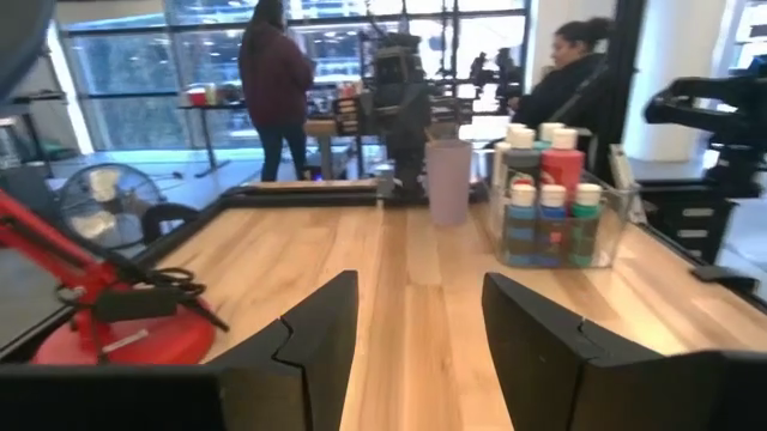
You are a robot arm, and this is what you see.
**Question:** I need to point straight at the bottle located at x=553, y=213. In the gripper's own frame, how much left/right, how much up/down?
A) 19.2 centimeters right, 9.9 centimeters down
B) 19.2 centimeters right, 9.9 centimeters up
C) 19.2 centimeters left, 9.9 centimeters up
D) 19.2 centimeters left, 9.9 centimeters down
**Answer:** A)

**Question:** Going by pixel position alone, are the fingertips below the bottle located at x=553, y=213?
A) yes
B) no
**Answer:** A)

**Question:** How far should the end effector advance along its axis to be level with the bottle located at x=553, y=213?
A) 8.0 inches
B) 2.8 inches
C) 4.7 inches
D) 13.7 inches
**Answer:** D)

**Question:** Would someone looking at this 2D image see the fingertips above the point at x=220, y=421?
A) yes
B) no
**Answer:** A)

